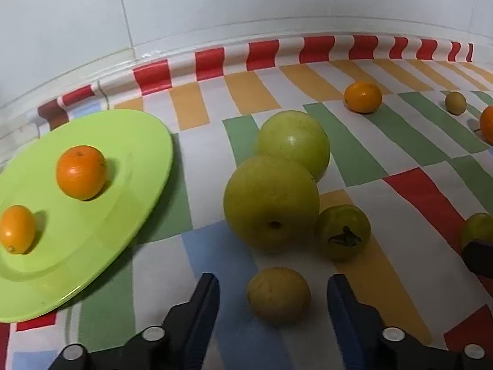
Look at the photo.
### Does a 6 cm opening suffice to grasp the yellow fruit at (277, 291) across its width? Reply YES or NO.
YES

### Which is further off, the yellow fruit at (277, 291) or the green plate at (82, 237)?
The green plate

